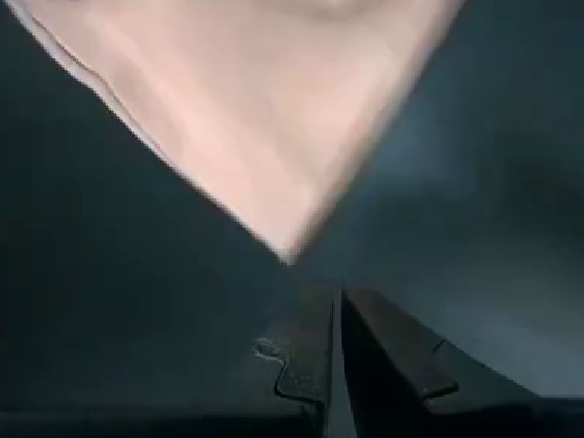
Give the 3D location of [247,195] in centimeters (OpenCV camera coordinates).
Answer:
(-2.0, -1.1, 22.5)

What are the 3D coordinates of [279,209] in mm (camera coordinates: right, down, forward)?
(-5, -4, 219)

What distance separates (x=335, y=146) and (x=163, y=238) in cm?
10.3

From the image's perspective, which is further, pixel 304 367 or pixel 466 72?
pixel 466 72

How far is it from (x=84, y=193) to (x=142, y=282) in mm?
58

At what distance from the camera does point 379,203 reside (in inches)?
8.17

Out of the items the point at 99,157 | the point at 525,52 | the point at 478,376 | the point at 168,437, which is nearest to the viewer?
the point at 168,437

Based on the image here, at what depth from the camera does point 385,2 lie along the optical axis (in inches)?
7.39

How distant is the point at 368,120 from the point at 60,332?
0.22 metres

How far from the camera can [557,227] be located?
0.600 feet

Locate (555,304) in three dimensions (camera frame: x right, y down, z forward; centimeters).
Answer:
(10.1, 3.3, 18.6)

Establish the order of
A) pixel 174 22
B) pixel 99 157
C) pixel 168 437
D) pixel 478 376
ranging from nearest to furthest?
pixel 168 437 < pixel 478 376 < pixel 174 22 < pixel 99 157

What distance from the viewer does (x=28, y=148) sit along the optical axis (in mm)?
280

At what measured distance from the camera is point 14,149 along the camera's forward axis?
28.5cm

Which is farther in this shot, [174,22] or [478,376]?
[174,22]

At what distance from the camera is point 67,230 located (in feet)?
0.91

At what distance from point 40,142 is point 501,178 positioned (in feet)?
0.79

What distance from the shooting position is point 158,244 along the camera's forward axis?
0.25 meters

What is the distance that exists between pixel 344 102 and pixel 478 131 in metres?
0.05

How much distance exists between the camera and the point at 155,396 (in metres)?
0.27

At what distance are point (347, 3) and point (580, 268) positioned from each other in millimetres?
134

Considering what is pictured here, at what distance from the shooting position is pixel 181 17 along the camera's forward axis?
0.22 meters

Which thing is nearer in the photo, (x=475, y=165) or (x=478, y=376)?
(x=478, y=376)
